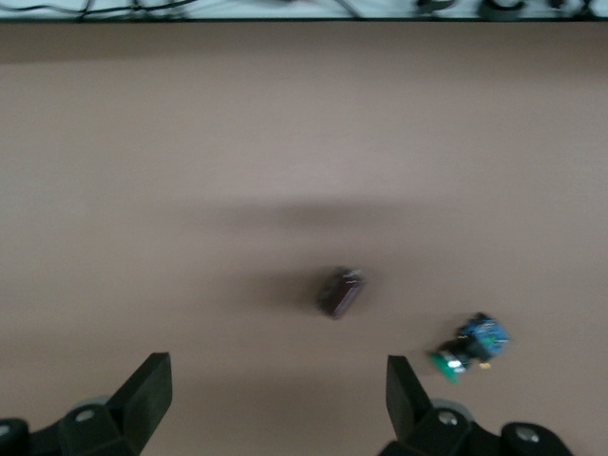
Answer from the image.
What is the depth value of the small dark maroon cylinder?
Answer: Approximately 38.4 cm.
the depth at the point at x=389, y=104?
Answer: Approximately 38.8 cm.
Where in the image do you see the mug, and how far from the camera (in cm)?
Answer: I'd need a view that shows the mug, and this one doesn't.
